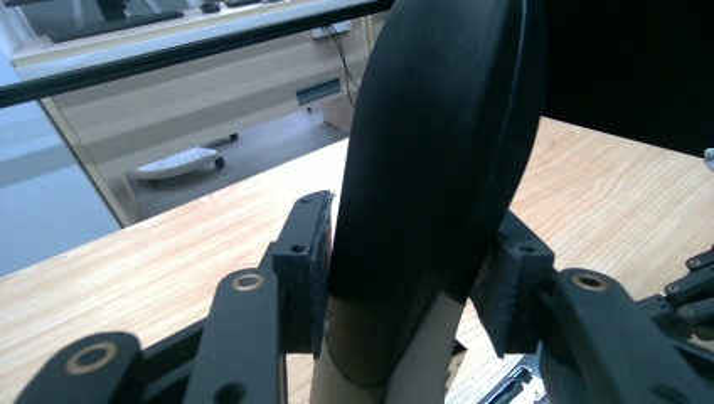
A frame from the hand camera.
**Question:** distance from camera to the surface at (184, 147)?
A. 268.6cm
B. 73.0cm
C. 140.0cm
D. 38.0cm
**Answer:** C

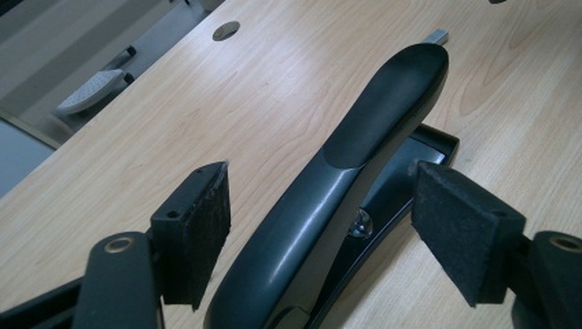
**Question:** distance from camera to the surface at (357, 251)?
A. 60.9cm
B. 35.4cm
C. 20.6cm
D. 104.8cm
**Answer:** C

